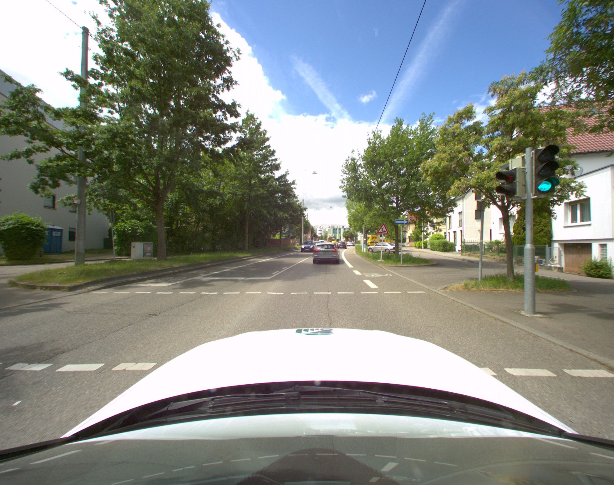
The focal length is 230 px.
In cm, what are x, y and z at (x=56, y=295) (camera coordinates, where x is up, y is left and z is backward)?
(-157, 746, -671)

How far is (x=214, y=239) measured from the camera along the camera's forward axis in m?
27.2

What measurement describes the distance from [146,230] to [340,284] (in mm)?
17586

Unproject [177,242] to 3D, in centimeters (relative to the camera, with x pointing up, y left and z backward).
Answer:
(-12, 1245, -2136)

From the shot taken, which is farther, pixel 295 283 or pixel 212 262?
pixel 212 262

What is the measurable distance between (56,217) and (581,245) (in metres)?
39.8

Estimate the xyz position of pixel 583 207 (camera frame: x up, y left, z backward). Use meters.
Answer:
(2.12, -17.37, -14.69)

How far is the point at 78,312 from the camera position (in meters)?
5.17

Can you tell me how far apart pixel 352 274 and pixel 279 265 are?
5897mm

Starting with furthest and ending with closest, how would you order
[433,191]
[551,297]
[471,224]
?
[471,224] → [433,191] → [551,297]

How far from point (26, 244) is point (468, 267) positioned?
27.0 meters

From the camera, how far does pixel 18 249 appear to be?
13337mm

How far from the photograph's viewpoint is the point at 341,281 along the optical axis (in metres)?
8.87

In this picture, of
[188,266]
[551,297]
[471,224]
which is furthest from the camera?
[471,224]

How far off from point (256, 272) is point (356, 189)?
9124 millimetres

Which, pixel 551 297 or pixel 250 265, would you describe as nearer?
pixel 551 297

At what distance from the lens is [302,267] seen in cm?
1347

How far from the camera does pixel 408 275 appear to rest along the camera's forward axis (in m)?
9.76

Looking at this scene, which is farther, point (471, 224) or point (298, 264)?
point (471, 224)

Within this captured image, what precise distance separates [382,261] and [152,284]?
12.4 meters

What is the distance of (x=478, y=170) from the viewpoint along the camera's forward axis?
6.72m

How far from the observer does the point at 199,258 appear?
15.9 m

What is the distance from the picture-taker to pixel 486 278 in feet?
26.5
